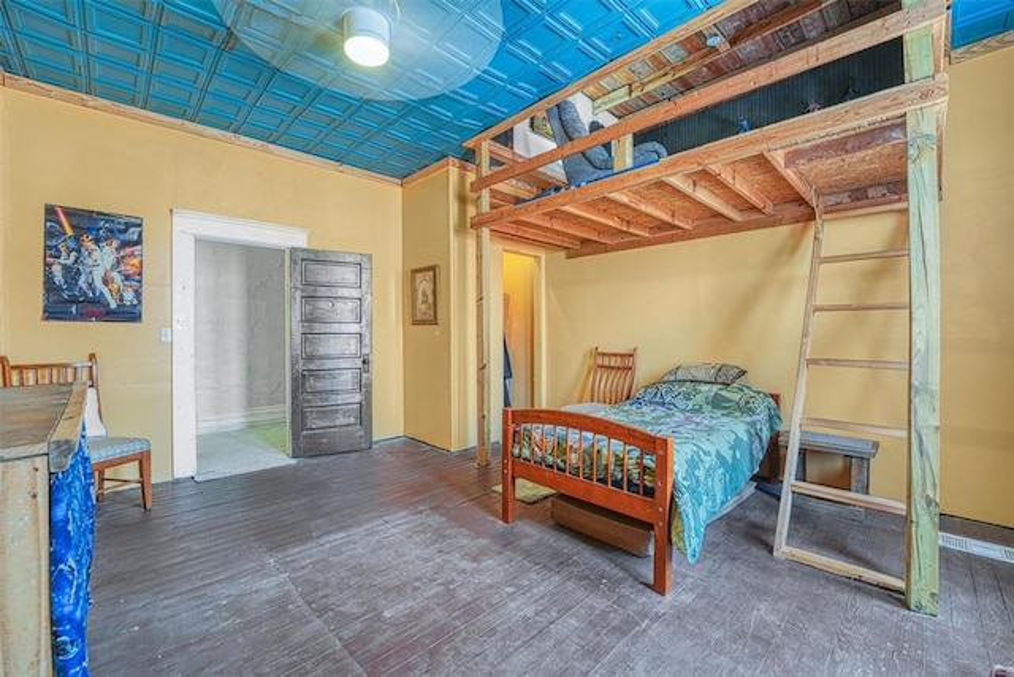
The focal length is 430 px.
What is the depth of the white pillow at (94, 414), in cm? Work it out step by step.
Edges: (88, 386), (101, 436)
Real size ≈ 37.3 cm
Size in the image = √((101 - 88)² + (436 - 386)²) = 52 px
Depth = focal length × real size / size in the image = 430 × 37.3 / 52 = 308.4 cm
